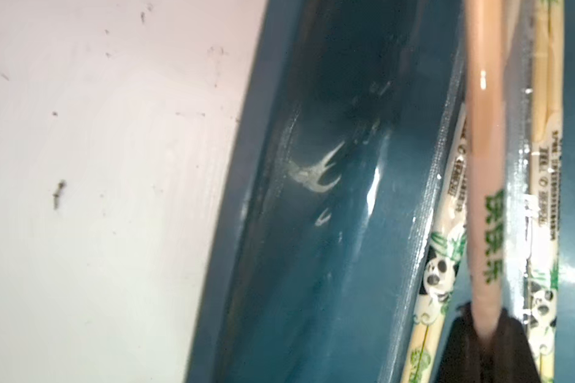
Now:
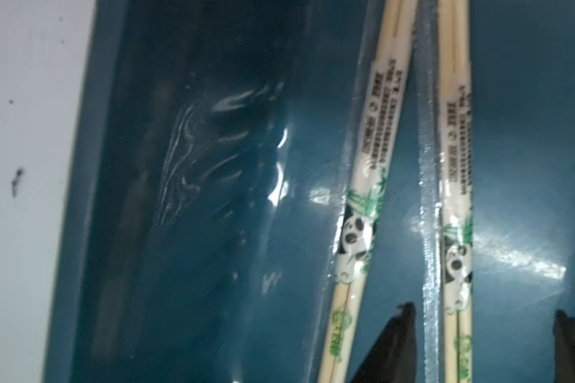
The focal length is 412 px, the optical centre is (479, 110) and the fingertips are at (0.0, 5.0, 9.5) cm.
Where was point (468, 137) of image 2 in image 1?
[558, 183]
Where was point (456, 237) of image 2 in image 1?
[544, 283]
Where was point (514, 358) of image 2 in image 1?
out of view
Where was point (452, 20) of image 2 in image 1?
[547, 64]
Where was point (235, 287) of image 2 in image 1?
[318, 325]
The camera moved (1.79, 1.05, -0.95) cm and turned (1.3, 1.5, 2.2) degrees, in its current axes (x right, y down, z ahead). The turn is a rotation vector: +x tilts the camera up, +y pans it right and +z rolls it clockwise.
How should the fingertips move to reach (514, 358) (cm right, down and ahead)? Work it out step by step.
Match in image 1: out of view, so can't triangulate
Depth ≈ 16.6 cm
Right of the camera ≈ 1.4 cm
Down from the camera ≈ 9.4 cm
From the fingertips = (right, down, depth) - fingertips = (1.4, 9.4, 16.6) - (0.0, 5.0, 9.5) = (1.4, 4.4, 7.1) cm
Between the fingers? no
